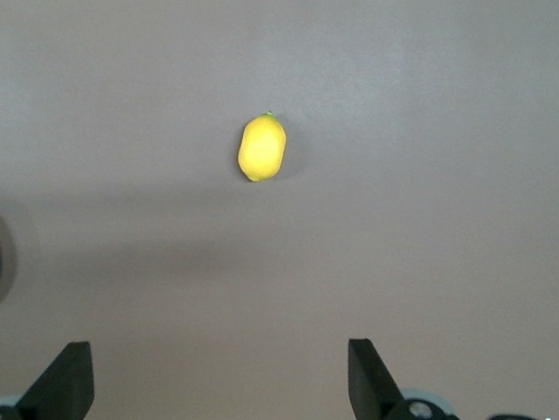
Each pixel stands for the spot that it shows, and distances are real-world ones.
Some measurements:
### Say how far pixel 397,261 is from pixel 101,228.
Approx. 17.0in

### Pixel 129,295 — depth?
Approx. 25.1in

### Find out if pixel 313,296 is farther than 20in from the camera
Return a boolean.
True

### Give me the range from the camera to pixel 414,19.
Approx. 22.9in

### Straight-line distance, pixel 83,114 to pixel 313,296?
Approx. 16.5in

### What's the depth of pixel 398,168 in this frame?
Approx. 24.4in

### At what distance from the camera does pixel 83,114 appear?
Approx. 23.0in

### What is the depth value of pixel 397,261?
Approx. 25.4in

